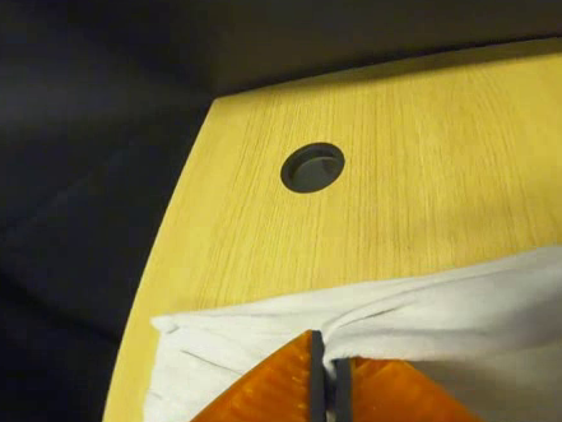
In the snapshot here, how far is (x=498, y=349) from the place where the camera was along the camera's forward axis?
0.121 meters

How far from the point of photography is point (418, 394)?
94 mm

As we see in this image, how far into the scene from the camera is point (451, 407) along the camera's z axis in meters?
0.086

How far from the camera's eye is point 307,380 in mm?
106

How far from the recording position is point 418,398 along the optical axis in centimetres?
9.2
